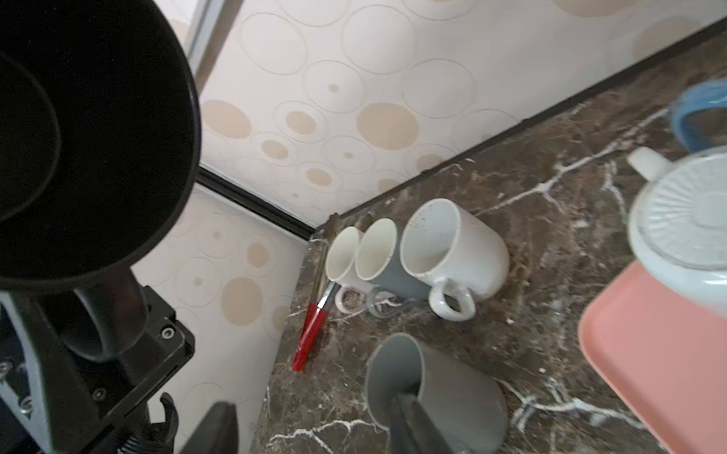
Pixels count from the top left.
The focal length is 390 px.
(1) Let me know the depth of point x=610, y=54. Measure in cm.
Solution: 47.2 centimeters, roughly.
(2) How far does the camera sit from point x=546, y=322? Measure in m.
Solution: Estimated at 0.409 meters.
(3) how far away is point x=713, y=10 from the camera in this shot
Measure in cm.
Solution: 41.2 centimeters from the camera.
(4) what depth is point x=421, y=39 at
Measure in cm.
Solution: I'd say 49.9 centimeters.
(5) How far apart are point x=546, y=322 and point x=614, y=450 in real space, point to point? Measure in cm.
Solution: Around 10.7 centimeters.
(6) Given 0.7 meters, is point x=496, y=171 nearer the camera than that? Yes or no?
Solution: yes
